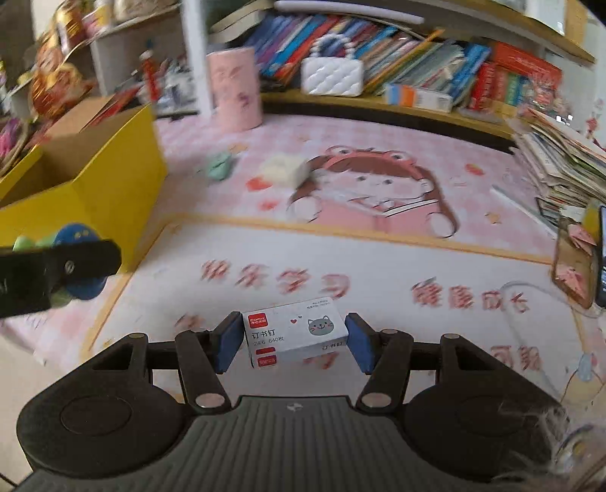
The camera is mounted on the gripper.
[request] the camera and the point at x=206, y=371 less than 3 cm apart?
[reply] nope
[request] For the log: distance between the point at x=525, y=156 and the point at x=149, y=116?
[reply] approximately 684 mm
